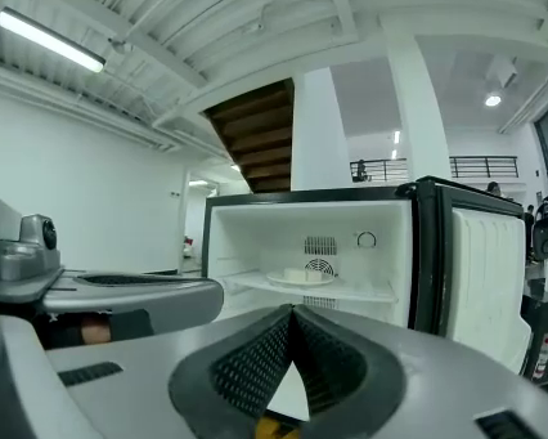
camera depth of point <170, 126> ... 354 cm
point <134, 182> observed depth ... 379 cm
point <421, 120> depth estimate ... 120 cm
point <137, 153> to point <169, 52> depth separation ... 173 cm
